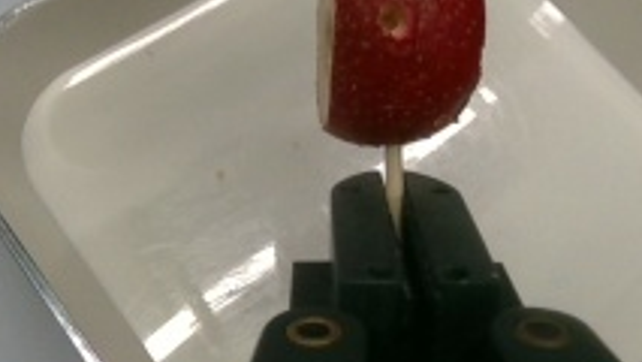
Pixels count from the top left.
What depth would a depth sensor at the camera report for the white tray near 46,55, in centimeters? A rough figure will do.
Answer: 14 cm
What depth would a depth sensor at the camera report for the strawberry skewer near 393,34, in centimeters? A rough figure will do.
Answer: 8 cm
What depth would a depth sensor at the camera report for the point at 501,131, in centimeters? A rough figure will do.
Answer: 16 cm
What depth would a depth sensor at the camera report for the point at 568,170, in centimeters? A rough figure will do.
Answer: 16 cm
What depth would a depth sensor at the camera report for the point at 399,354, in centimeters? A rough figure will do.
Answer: 8 cm
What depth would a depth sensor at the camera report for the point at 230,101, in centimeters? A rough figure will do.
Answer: 15 cm
